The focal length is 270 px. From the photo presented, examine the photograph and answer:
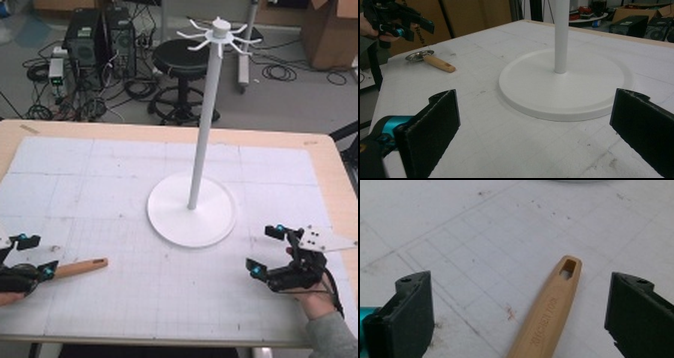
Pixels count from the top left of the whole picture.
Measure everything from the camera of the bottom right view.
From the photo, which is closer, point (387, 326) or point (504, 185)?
point (387, 326)

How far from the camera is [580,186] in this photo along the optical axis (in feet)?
0.965

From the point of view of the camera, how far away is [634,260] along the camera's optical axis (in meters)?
0.230

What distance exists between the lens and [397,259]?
198 millimetres

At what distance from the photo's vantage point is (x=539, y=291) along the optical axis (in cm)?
19.7

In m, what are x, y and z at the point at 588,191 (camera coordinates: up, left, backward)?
(0.082, -0.075, -0.289)

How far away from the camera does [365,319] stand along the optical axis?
0.066 m

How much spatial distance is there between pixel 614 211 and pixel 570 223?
5.3 centimetres

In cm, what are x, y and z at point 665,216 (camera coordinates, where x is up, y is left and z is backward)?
(5.1, -14.6, -27.6)

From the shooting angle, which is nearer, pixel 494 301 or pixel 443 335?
pixel 443 335

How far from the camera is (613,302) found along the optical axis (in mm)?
101

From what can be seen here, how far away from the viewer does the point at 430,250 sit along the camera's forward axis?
0.208 m

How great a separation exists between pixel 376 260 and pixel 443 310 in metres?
0.070

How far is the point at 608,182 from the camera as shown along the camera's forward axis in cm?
30.7

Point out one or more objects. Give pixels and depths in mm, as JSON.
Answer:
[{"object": "handle", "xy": [541, 331], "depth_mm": 155}]

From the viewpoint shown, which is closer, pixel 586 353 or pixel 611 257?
pixel 586 353

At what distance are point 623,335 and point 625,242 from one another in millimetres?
167
